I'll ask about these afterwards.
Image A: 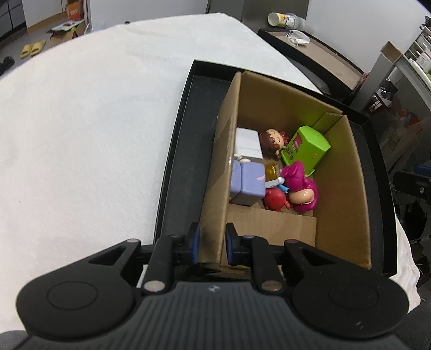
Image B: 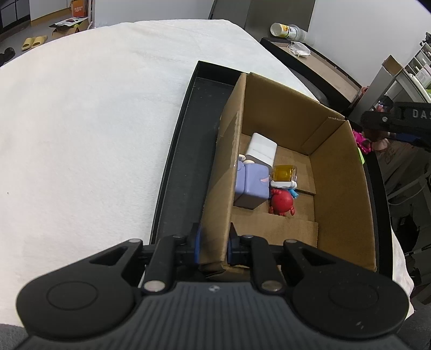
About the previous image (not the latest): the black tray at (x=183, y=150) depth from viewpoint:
10 in
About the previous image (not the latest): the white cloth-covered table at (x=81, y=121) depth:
10 in
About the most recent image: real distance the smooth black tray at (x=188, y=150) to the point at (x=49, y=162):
7 in
